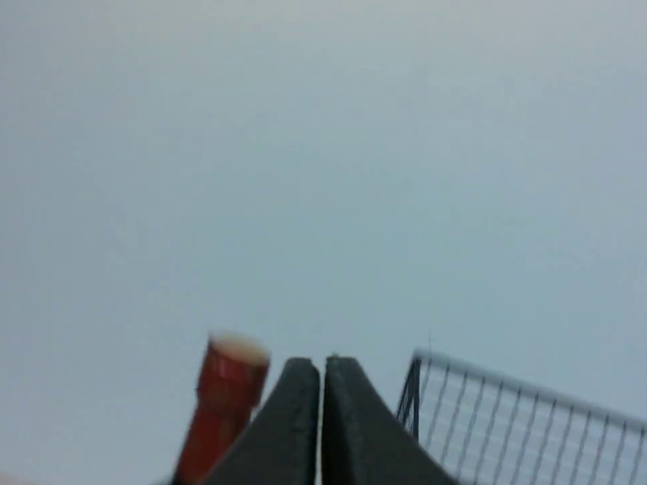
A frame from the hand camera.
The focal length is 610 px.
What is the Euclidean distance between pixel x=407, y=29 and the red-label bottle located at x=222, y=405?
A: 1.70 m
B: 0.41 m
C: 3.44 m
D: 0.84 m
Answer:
B: 0.41 m
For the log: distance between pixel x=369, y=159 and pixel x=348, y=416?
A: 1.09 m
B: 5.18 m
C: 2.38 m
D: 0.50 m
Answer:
D: 0.50 m
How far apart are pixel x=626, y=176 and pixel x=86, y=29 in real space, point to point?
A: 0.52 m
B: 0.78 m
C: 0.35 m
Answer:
A: 0.52 m
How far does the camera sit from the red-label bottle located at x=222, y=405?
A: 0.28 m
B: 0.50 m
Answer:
A: 0.28 m
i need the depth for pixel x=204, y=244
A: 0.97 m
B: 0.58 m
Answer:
B: 0.58 m
